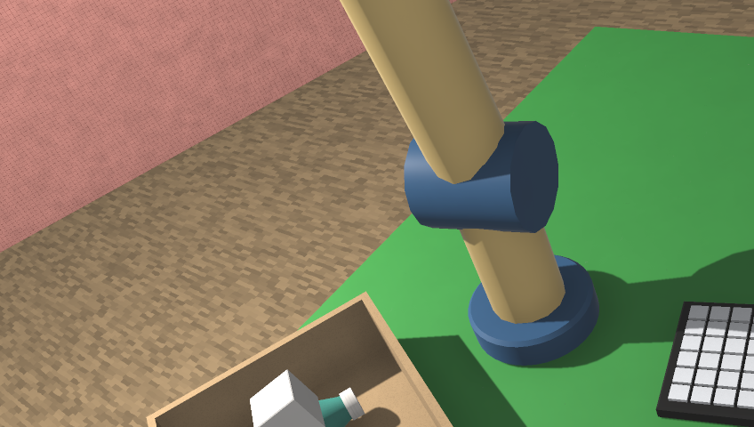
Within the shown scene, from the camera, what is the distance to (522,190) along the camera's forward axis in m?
0.80

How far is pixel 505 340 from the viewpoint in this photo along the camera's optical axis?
904 mm

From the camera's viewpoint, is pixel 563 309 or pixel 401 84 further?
pixel 563 309

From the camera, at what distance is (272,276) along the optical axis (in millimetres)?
2847

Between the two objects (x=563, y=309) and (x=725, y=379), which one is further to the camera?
(x=563, y=309)

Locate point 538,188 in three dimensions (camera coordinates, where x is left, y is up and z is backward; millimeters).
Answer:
(-144, 23, -826)

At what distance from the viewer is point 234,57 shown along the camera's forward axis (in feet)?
11.93

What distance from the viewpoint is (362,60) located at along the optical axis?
3.77 meters

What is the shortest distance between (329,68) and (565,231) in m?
2.85

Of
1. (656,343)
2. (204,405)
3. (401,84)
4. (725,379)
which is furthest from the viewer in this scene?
(204,405)

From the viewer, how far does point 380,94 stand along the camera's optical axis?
3.49m

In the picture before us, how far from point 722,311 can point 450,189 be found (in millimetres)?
280

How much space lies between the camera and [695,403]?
0.79 m

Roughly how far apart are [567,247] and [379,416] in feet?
0.93

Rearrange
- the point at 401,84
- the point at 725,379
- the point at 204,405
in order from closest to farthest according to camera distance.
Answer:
1. the point at 401,84
2. the point at 725,379
3. the point at 204,405

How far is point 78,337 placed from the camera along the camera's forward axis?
2984 millimetres

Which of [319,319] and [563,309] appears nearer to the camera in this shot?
[563,309]

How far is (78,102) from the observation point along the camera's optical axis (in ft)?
11.48

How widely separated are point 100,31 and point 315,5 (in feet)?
2.72

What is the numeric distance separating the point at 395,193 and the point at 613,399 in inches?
83.40

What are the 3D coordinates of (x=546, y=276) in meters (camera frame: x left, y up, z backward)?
(-0.162, -0.060, -0.888)

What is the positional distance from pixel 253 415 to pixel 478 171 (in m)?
0.31

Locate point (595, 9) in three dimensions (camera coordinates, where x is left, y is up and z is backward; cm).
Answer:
(-79.6, 74.4, -337.9)
